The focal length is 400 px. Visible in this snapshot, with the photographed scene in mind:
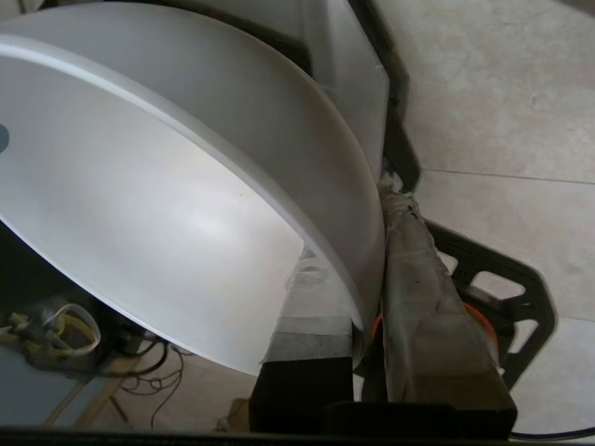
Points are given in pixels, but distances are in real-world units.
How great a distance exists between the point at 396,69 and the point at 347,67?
59 millimetres

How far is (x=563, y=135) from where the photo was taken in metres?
0.599

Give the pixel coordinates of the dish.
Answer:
(136,186)

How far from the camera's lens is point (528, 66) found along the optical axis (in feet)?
1.843

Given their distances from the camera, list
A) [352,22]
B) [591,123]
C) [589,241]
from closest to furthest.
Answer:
[352,22]
[591,123]
[589,241]

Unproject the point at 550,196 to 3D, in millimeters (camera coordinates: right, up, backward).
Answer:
(448, 48, -665)

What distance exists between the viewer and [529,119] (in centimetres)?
60.5

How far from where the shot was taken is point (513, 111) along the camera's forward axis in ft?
1.996

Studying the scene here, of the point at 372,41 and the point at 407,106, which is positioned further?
the point at 407,106

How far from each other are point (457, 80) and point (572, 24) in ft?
0.547

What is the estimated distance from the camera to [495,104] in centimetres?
61.3

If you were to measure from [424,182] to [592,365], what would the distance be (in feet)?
1.988

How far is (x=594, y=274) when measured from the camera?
0.719 metres

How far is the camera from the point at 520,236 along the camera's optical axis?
73.5cm

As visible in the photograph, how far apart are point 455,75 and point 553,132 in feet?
0.596

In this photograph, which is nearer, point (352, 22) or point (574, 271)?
point (352, 22)

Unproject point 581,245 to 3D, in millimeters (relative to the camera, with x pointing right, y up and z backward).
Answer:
(530, -42, -697)

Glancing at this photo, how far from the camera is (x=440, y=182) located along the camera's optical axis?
29.01 inches
